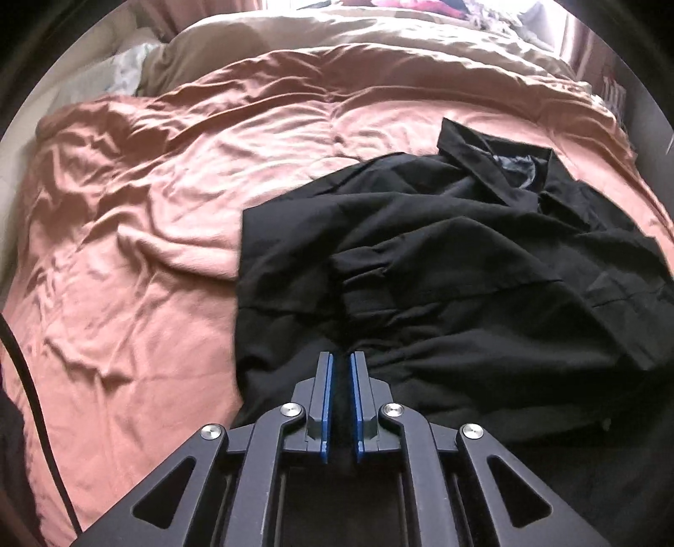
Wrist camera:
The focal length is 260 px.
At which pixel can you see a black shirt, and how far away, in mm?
<442, 269>, 136 mm
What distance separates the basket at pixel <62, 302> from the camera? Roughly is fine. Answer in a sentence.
I can't see the basket here.
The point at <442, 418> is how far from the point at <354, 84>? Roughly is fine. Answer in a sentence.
The distance is about 465 mm.
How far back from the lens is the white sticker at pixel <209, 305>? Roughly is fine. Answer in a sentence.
There isn't a white sticker in this view.
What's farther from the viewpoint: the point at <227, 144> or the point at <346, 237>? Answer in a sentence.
The point at <227, 144>, it's more distant.
